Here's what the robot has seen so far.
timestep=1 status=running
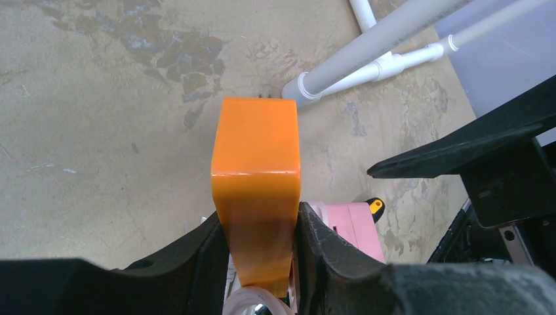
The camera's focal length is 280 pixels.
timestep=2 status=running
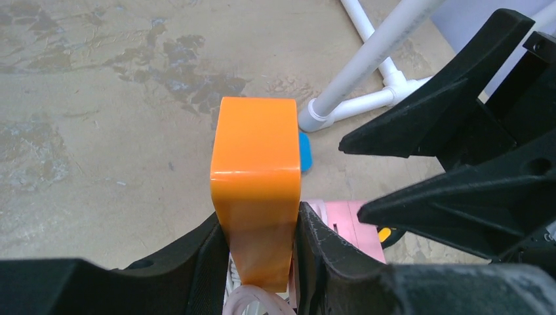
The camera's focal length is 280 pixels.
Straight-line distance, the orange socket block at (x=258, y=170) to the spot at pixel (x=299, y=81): 36 centimeters.
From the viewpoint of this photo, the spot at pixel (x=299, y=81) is 43 centimeters away.
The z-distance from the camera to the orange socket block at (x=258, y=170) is 9 centimeters.
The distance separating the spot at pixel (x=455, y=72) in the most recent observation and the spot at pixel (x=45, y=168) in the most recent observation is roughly 36 centimeters.
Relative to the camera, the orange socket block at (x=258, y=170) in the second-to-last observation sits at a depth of 9 centimeters.
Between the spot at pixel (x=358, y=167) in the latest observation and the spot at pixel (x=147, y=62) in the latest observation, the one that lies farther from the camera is the spot at pixel (x=358, y=167) in the latest observation.
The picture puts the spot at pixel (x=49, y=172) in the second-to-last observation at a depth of 23 centimeters.
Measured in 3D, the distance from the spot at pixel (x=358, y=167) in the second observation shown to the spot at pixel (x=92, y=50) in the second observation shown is 38 centimeters.
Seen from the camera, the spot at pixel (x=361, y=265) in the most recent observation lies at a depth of 7 centimeters.
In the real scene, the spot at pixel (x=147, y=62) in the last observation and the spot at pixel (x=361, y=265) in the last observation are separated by 37 centimeters, point to point.
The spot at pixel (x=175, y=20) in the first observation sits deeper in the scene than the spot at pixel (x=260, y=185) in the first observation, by 21 centimeters.
